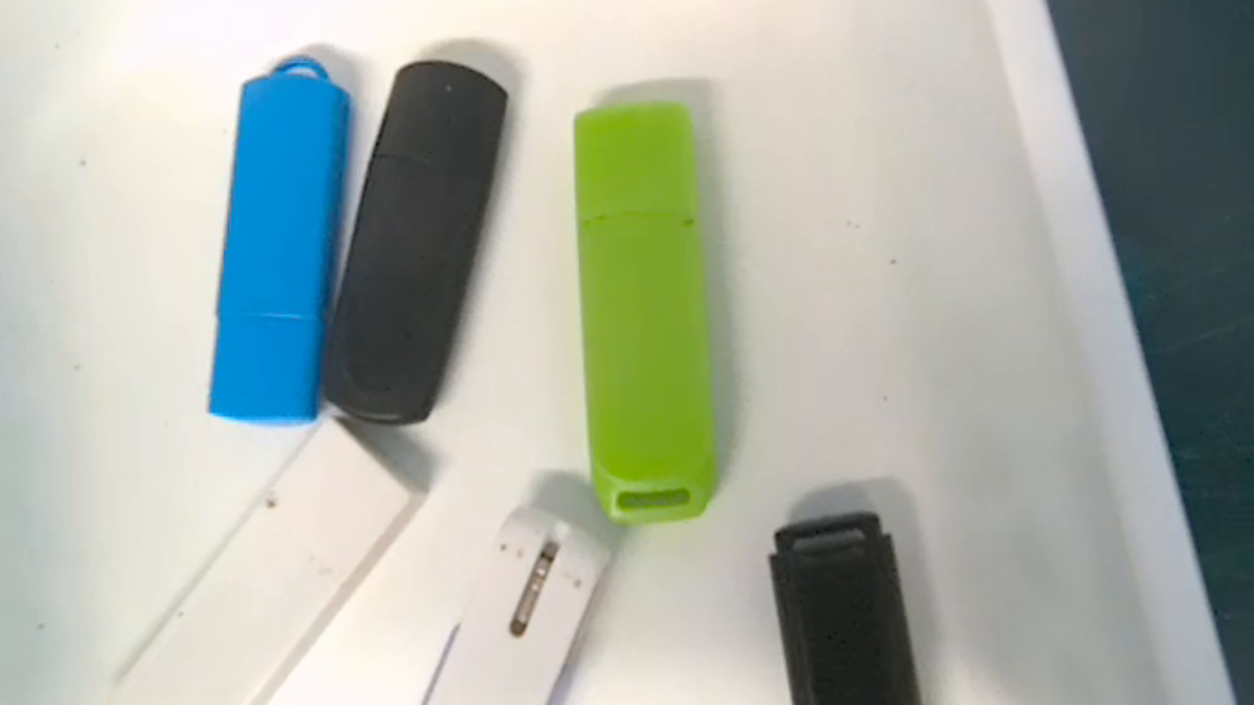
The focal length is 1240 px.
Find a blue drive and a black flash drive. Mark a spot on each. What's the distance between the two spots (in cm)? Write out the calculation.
Blue drive: pixel (298, 115), depth ≈ 20.1 cm
Black flash drive: pixel (435, 154), depth ≈ 19.9 cm
Difference in the image plane ≈ 2.3 cm
Depth difference = 20.1 - 19.9 = 0.2 cm
Total distance = sqrt(difference in the image plane^2 + depth difference^2) = sqrt(2.3^2 + 0.2^2) = 2.3 cm
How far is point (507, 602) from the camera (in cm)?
19.2
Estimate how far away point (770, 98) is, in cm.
20.1
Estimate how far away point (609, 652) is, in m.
0.19
